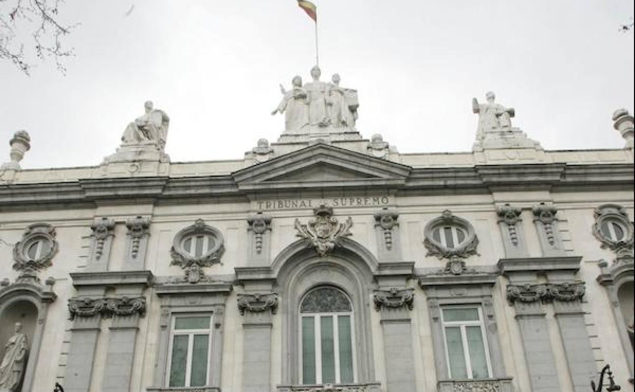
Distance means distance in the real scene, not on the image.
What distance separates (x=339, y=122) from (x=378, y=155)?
7.27ft

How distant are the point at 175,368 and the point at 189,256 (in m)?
3.37

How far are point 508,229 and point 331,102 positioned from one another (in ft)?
25.2

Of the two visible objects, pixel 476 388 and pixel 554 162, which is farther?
pixel 554 162

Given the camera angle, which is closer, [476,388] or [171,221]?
[476,388]

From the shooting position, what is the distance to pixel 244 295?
19984mm

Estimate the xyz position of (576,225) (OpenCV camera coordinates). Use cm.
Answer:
(798, 90, 2139)

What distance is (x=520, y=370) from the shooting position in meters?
18.8

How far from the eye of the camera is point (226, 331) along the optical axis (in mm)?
19688

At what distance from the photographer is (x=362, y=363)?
63.1ft

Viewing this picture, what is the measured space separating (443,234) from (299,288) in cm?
475

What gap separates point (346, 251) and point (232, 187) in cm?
423

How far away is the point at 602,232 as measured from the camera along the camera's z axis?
21234 millimetres

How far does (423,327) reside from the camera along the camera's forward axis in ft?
64.3

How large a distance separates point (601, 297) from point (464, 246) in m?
4.09

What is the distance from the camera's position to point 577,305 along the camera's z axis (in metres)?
19.6

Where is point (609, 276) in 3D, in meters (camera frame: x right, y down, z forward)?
(8.42, 2.31, 20.02)

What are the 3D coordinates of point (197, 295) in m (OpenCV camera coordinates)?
(-3.50, 2.89, 20.19)

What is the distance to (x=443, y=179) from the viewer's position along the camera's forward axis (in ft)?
72.1

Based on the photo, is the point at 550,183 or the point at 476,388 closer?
the point at 476,388

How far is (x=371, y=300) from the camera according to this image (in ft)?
65.9
